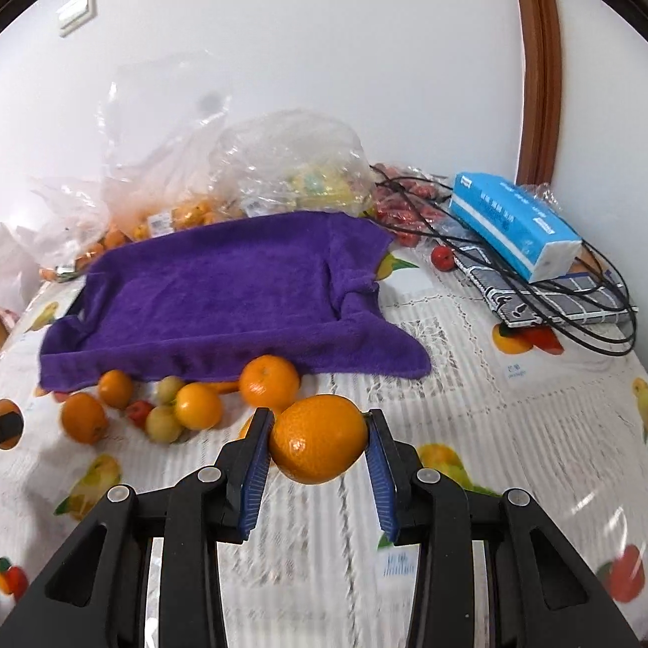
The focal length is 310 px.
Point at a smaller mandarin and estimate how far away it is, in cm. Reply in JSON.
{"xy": [318, 437], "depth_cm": 10.0}
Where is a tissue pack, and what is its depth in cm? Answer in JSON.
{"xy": [515, 230], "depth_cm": 25.5}
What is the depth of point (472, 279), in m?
0.28
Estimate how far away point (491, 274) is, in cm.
27.0
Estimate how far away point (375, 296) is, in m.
0.26
